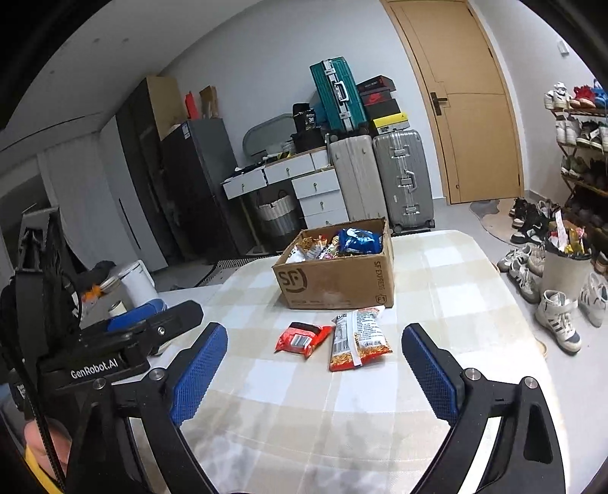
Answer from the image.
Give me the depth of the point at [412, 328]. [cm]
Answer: 10.2 cm.
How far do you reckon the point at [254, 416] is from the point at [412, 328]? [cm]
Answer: 28.2 cm.
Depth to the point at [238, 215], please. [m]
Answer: 2.224 m.
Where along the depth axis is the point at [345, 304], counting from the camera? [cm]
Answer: 41.8 cm.
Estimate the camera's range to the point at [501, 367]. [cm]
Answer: 20.6 cm.
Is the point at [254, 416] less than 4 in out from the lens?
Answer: Nope.
